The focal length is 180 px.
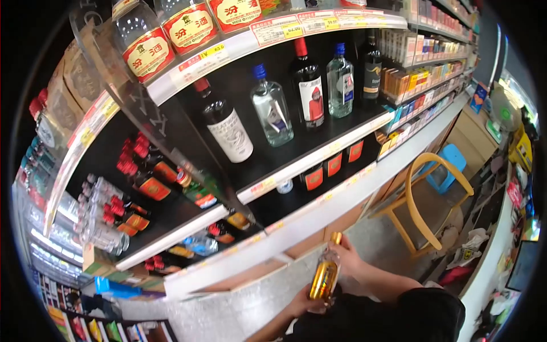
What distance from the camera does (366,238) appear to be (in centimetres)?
124.3

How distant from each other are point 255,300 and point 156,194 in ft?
4.203

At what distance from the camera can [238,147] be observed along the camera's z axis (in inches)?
16.28

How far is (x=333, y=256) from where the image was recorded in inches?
18.13

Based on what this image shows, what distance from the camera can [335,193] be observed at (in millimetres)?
694

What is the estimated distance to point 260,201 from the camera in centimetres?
73.4

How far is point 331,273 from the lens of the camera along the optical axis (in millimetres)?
419

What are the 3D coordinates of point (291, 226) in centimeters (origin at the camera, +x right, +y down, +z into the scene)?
(4.7, 19.1, 68.0)

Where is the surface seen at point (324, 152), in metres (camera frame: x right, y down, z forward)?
(0.117, -0.071, 0.450)

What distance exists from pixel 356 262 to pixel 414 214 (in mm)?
559

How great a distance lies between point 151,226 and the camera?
0.463 m

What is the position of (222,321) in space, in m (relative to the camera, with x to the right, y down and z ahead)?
(-0.516, 1.291, 1.114)

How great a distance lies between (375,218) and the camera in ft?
4.211

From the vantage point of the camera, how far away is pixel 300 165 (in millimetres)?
443

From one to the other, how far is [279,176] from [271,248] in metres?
0.374

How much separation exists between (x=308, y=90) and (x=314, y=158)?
6.93 inches

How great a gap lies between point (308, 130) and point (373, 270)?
1.421 feet

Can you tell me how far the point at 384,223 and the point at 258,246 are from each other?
108.9cm
